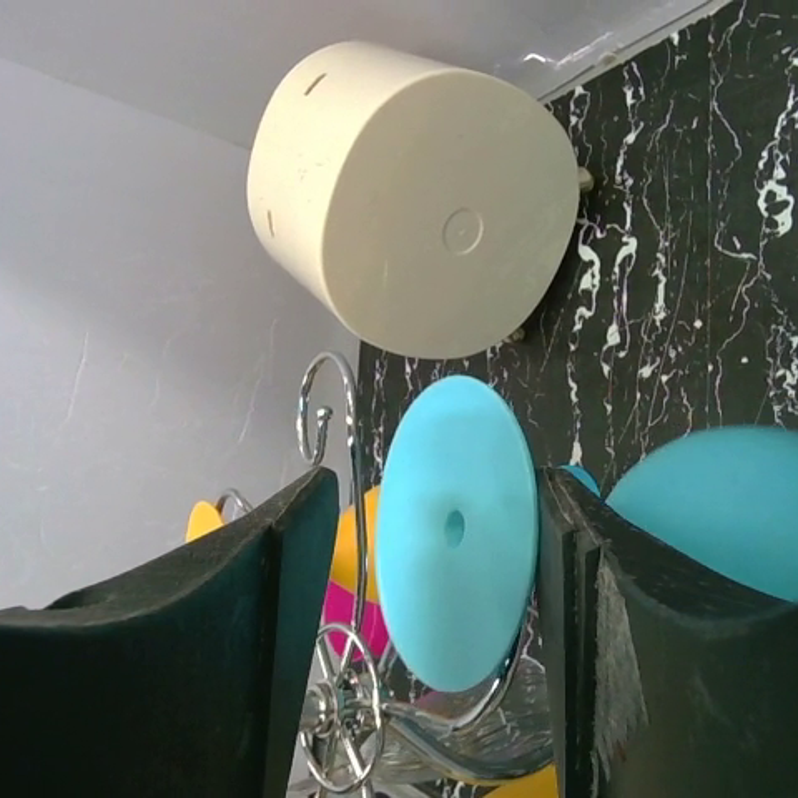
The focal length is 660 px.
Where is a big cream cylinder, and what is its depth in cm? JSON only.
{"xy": [413, 182], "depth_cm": 47.2}
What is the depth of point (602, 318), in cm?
56.8
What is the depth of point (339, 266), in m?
0.474
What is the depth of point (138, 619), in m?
0.059
